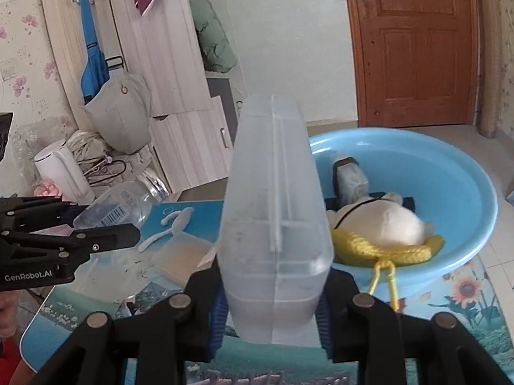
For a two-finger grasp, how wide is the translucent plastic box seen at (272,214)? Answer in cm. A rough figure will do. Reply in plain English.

The true width of the translucent plastic box seen at (272,214) is 3 centimetres.

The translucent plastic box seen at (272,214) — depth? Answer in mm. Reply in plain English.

The translucent plastic box seen at (272,214) lies at roughly 85 millimetres from the camera.

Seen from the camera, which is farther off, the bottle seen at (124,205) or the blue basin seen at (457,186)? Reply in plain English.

Of the bottle seen at (124,205) and the blue basin seen at (457,186), the camera is farther from the blue basin.

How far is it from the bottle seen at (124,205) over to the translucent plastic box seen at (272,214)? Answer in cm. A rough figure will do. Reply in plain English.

Going straight from the bottle seen at (124,205) to the translucent plastic box seen at (272,214) covers 17 centimetres.

